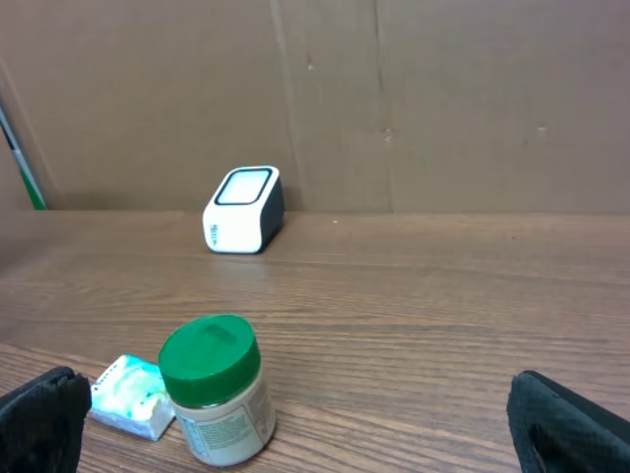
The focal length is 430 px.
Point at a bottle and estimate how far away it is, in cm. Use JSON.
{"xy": [209, 356], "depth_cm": 27.3}
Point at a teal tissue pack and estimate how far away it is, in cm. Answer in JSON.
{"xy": [130, 398], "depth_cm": 32.6}
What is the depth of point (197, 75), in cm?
67.8
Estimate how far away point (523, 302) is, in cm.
40.5
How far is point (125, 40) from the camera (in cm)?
70.2
